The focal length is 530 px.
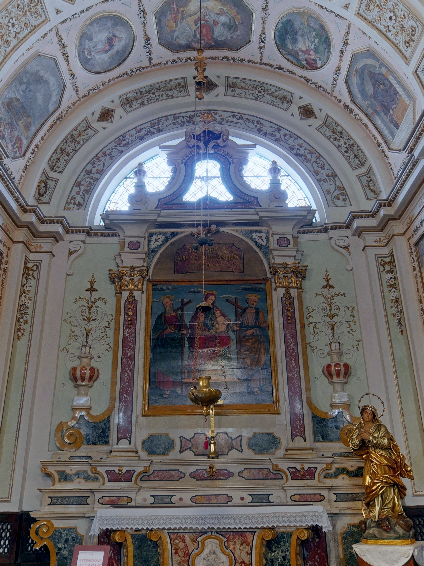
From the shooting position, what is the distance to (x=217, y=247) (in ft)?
32.4

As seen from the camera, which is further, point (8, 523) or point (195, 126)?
point (195, 126)

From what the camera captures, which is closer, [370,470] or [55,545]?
[370,470]

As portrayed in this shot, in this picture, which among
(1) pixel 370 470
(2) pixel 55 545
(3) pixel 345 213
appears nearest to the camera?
(1) pixel 370 470

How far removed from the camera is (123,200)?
1067 centimetres

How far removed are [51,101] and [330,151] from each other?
5.32 m

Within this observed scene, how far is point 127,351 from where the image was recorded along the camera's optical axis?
9.05 metres

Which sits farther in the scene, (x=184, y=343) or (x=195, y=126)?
(x=195, y=126)

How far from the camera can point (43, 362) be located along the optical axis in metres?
8.91

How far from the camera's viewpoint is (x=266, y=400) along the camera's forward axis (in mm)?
8709

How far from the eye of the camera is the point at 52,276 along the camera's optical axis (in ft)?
31.4

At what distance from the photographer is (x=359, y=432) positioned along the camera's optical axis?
6148mm

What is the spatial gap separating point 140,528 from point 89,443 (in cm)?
210

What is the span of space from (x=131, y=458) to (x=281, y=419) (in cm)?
249

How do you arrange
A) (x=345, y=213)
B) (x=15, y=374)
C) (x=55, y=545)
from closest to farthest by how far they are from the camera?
1. (x=55, y=545)
2. (x=15, y=374)
3. (x=345, y=213)

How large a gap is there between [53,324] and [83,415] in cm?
169

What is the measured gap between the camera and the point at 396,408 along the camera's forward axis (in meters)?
8.37

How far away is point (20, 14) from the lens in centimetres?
809

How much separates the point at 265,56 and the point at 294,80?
2.32 ft

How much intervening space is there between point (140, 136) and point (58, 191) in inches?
80.3

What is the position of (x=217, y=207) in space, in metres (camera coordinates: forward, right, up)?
(10.12, 0.10, 1.42)

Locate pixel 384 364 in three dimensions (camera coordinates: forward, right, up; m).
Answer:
(8.73, 2.86, -1.36)

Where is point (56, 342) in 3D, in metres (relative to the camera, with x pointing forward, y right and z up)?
(9.11, -2.70, -1.04)
